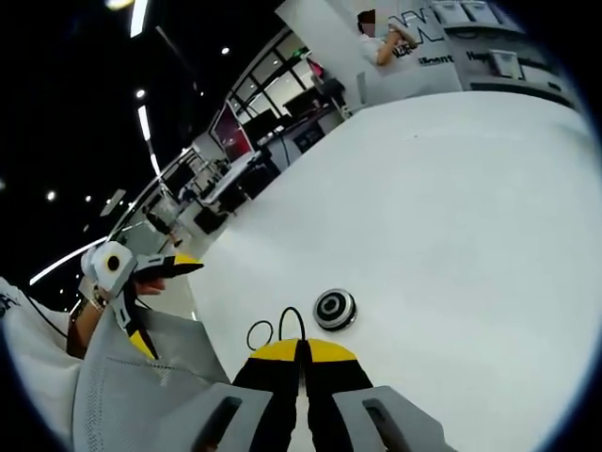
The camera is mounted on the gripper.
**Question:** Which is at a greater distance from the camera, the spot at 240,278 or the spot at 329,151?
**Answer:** The spot at 329,151

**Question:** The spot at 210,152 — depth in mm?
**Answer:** 3854 mm

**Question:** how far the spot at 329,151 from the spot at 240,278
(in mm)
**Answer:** 470 mm

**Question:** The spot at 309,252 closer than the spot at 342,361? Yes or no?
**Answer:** No

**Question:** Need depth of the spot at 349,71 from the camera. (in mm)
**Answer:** 1395 mm

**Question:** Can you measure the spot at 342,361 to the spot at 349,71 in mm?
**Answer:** 2199 mm

